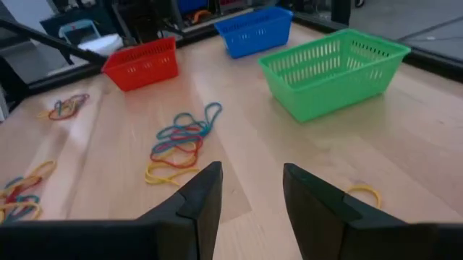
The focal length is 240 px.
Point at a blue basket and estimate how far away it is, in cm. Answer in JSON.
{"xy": [255, 32], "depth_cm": 46.7}
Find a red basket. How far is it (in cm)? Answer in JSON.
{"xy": [139, 66], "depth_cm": 45.9}
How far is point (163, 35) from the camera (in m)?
0.661
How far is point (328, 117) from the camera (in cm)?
29.1
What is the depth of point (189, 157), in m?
0.289
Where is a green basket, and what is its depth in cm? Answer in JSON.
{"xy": [325, 66], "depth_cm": 35.8}
